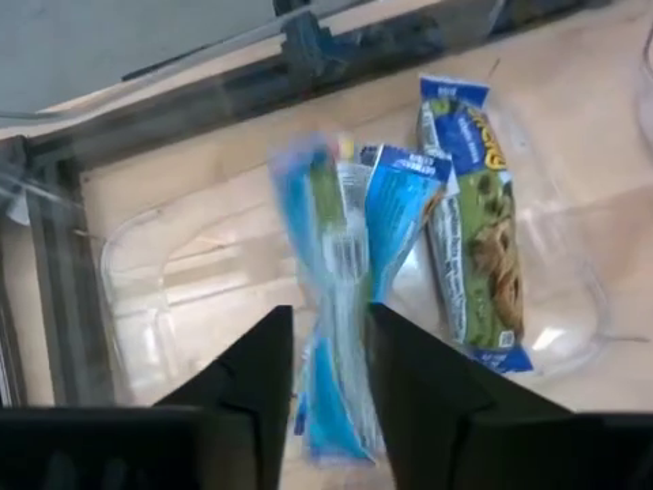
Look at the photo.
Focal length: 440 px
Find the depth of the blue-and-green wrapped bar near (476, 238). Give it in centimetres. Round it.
19

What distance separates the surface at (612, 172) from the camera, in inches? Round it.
9

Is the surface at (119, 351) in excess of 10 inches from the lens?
nope

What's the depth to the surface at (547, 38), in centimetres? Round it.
23

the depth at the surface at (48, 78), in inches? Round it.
10

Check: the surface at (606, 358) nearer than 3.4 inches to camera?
nope

